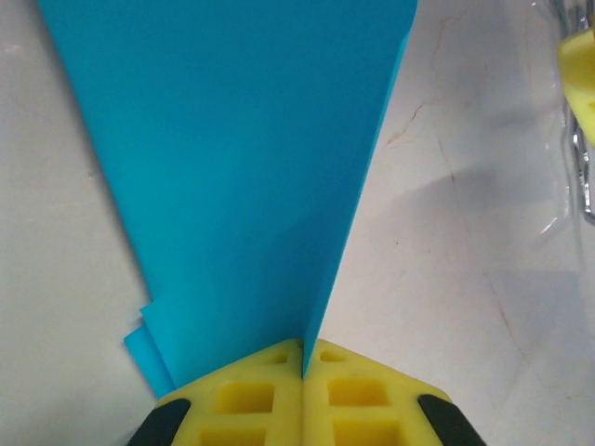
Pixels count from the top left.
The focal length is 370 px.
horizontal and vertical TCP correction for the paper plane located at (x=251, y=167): Left: 1.3 centimetres, up: 4.5 centimetres
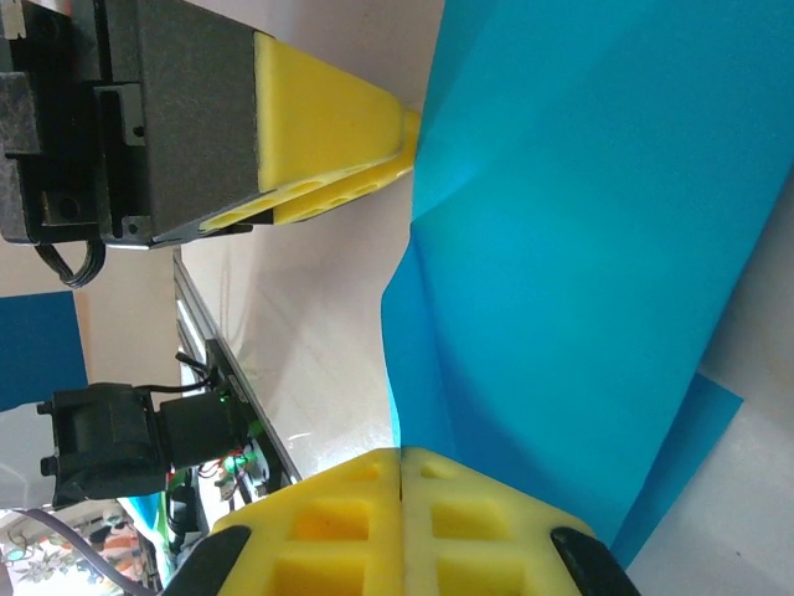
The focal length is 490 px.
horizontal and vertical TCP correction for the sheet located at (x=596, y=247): Right: 4.5 centimetres, up: 3.2 centimetres
